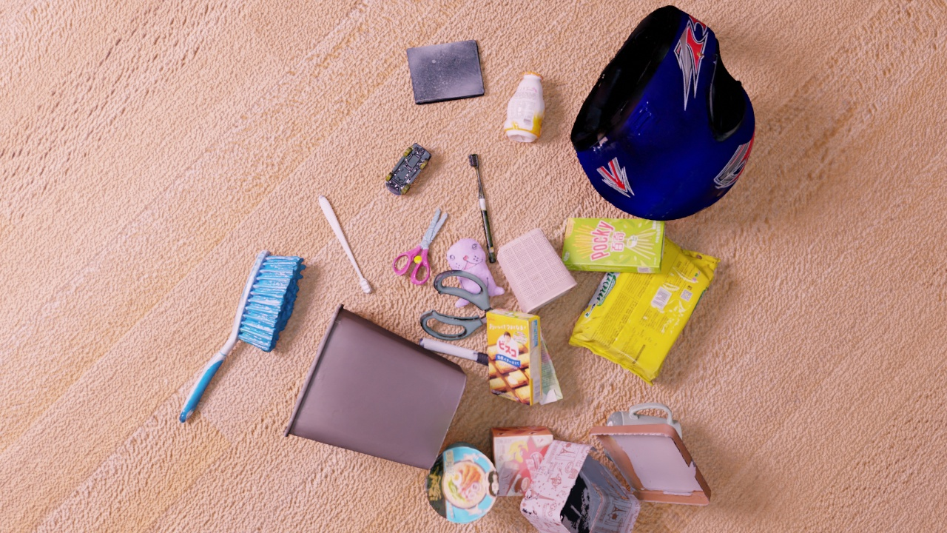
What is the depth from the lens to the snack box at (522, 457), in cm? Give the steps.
Edges: (522, 426), (522, 495)
Real span across the line of sight ≈ 10.9 cm
Span in the image = 495 − 426 = 69 px
Focal length ≈ 680 px
Depth = focal length × real span ÷ span in the image = 680 × 10.9 ÷ 69 = 107.4 cm
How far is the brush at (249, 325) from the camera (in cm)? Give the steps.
Edges: (266, 250), (181, 422)
Real span across the line of sight ≈ 30.7 cm
Span in the image = √((266 − 181)² + (422 − 250)²) = 192 px
Depth = focal length × real span ÷ span in the image = 680 × 30.7 ÷ 192 = 108.7 cm
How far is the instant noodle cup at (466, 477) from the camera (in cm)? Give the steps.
Edges: (462, 442), (462, 523)
Real span across the line of sight ≈ 12.7 cm
Span in the image = 523 − 442 = 81 px
Depth = focal length × real span ÷ span in the image = 680 × 12.7 ÷ 81 = 106.6 cm
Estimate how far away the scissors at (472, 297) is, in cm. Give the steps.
Edges: (419, 318), (485, 317)
Real span across the line of sight ≈ 10.5 cm
Span in the image = √((485 − 419)² + (318 − 317)²) = 66 px
Depth = focal length × real span ÷ span in the image = 680 × 10.5 ÷ 66 = 108.2 cm
